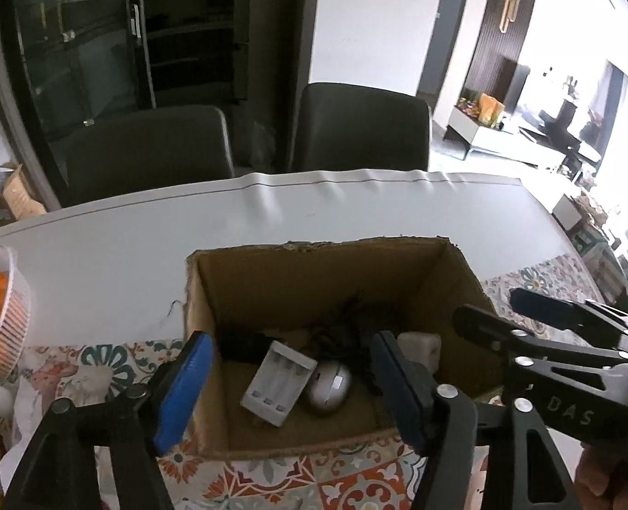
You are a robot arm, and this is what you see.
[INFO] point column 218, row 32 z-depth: 2046mm
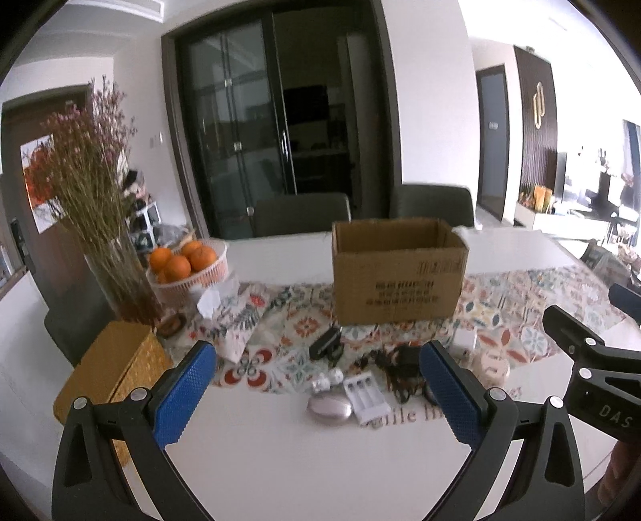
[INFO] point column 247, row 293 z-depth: 477mm
